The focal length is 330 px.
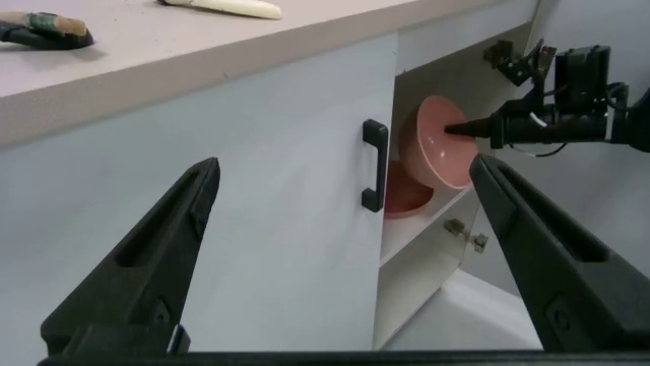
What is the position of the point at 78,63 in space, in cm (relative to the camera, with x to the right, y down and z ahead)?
(-10.7, -5.5, 14.2)

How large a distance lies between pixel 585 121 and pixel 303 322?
1.425 ft

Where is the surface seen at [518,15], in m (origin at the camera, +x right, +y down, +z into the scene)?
(0.260, -0.236, 0.446)

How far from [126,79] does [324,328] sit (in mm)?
351

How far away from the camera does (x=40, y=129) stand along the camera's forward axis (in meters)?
0.123

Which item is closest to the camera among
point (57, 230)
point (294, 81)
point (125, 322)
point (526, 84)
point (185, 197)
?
point (125, 322)

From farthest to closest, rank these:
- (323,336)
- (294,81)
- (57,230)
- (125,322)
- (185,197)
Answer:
1. (323,336)
2. (294,81)
3. (57,230)
4. (185,197)
5. (125,322)

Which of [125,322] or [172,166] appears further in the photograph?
[172,166]

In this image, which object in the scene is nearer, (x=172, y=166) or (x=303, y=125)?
(x=172, y=166)

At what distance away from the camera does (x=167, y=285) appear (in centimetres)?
8.6

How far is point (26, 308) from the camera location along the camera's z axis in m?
0.154

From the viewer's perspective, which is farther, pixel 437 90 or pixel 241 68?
pixel 437 90

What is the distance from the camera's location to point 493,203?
0.116m

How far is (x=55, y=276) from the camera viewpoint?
0.156 meters

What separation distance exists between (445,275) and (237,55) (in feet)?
2.677

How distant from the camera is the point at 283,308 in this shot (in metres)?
0.315

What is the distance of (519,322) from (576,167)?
0.492 m

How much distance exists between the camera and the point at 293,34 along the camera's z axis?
0.599ft

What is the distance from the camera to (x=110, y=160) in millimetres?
150

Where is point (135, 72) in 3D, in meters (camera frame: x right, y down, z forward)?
(-0.080, -0.049, 0.138)

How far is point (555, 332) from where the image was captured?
3.34 inches

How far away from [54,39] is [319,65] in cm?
13.9

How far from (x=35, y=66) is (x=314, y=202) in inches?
7.45
